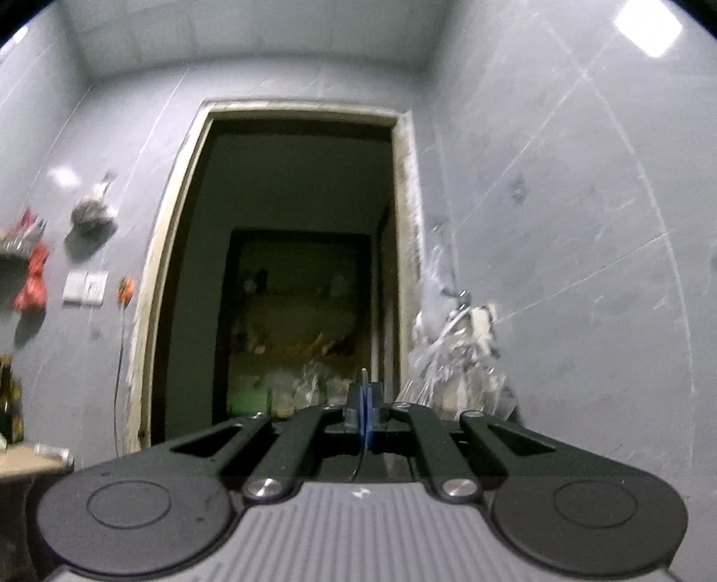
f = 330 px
A string stretched from pixel (504, 410) to pixel (175, 165) would measure 1.119 metres.
A string stretched from pixel (418, 112) to pixel (219, 242) would measure 1.593 metres.
A string stretched from pixel (429, 295) to pixel (217, 305) would measure 1.605 metres.
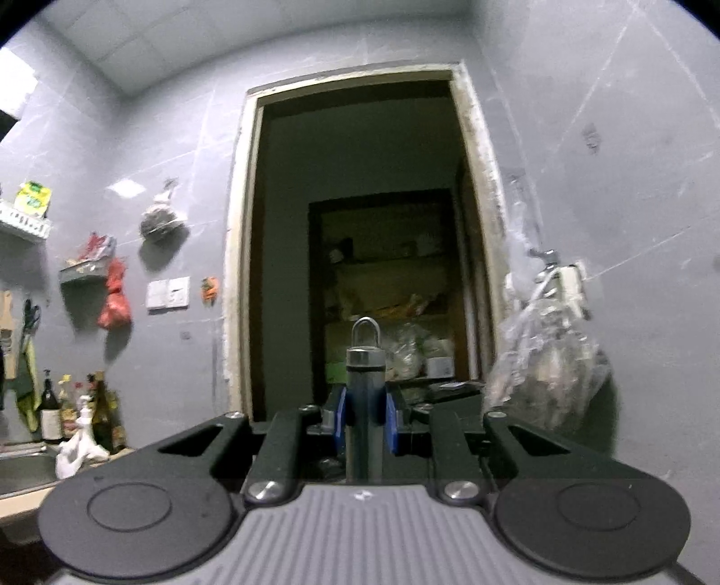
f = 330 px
A string stretched from pixel (471, 341) to pixel (540, 165) would measure 1.345 metres.
A string stretched from pixel (288, 215) to pixel (225, 181) would measure 1.232 metres.
A string stretched from pixel (587, 375) to pixel (123, 147) would measure 1.759 metres.
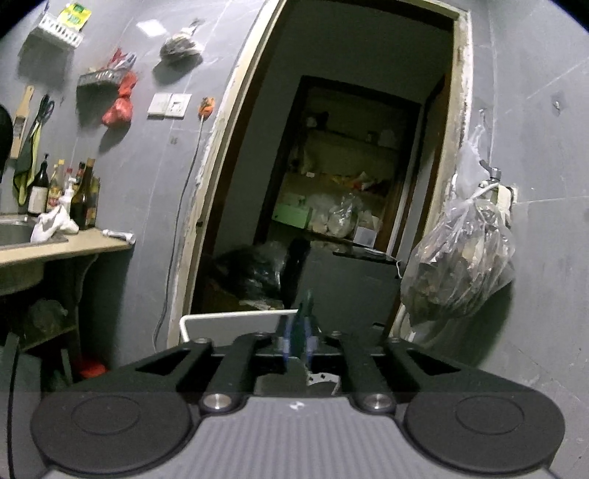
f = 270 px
A string stretched from pixel (202, 156) to pixel (499, 166) would measure 0.908 metres.
A string stretched from pixel (331, 198) to pixel (207, 106) would measure 1.359 metres.
A string stretched from pixel (139, 237) to pixel (407, 31) would measure 1.914 metres.
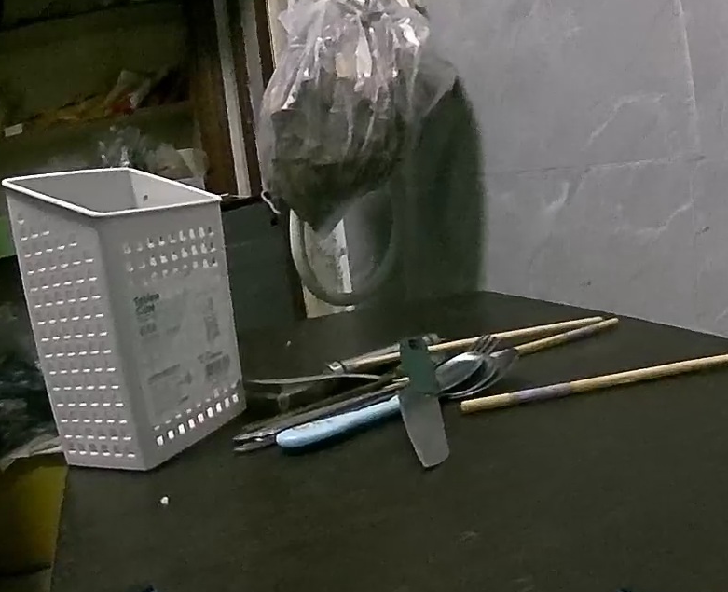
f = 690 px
A string stretched from pixel (368, 116) to pixel (106, 146) would measure 1.630 metres.
A string stretched from pixel (80, 580) to pixel (561, 327) would measure 0.438 metres.
A string stretched from pixel (517, 210) to pixel (156, 8) would measure 1.831 metres.
